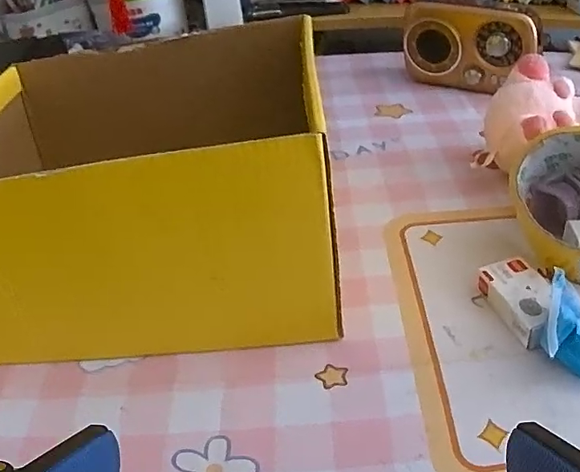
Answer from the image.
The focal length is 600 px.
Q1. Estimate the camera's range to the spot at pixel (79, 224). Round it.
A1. The distance between the lens and the spot at pixel (79, 224) is 11in.

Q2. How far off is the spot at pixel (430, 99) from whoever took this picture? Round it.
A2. The spot at pixel (430, 99) has a depth from the camera of 22in.

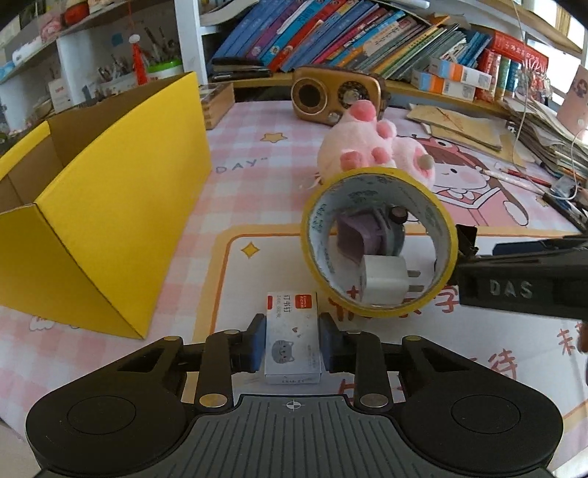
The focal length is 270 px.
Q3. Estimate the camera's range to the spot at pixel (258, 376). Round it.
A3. The distance between the lens and the spot at pixel (258, 376) is 6in.

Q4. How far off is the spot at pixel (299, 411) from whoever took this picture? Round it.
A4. The spot at pixel (299, 411) has a depth from the camera of 2in.

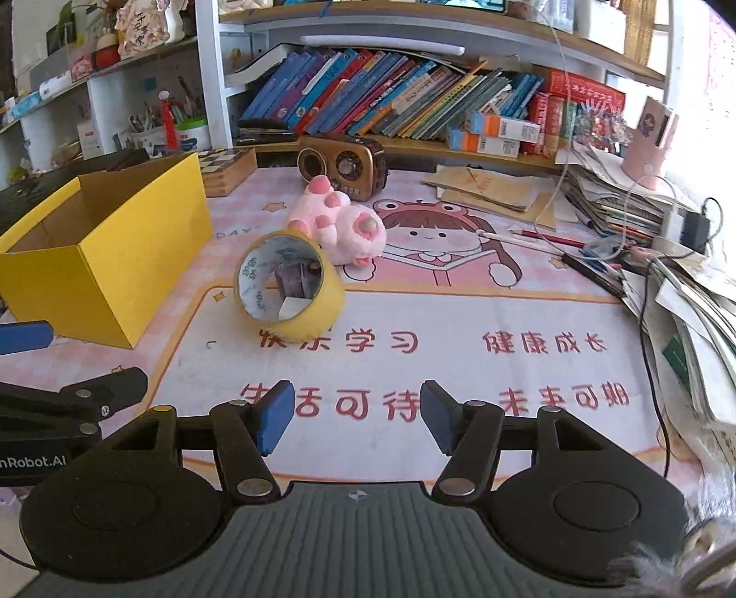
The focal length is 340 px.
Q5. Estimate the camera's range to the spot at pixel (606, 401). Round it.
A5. The distance between the lens and the spot at pixel (606, 401) is 9in.

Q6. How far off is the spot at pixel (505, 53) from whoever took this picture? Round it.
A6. The spot at pixel (505, 53) has a depth from the camera of 23in.

